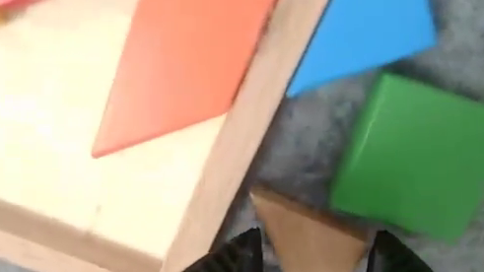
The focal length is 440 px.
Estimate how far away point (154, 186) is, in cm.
11.5
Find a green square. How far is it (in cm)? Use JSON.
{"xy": [428, 148], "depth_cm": 10.5}
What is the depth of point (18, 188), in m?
0.12
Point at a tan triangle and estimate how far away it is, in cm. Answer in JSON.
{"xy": [320, 251], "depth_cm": 11.7}
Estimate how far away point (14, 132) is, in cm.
10.9
